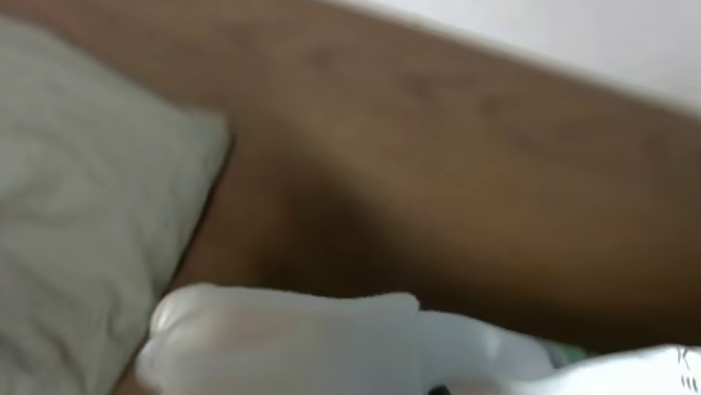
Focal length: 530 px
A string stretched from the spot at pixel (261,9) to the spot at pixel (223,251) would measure 29 centimeters.
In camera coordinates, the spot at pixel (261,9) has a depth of 60 centimeters.
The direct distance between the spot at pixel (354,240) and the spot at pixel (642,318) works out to 32 centimeters.
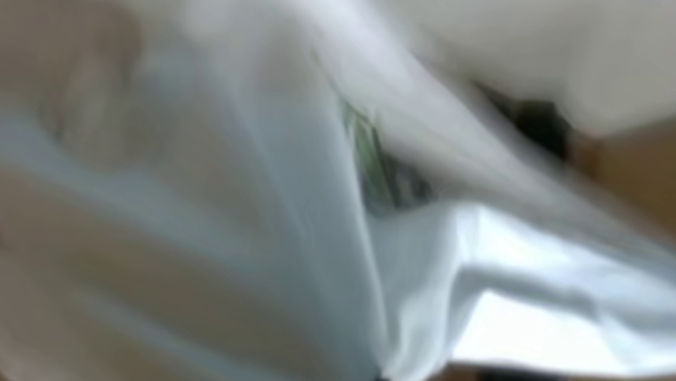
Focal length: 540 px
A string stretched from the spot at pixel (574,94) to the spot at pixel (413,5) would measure 40 centimeters.
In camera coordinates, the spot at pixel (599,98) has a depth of 93 centimeters.
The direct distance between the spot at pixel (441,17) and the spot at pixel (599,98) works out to 40 centimeters.
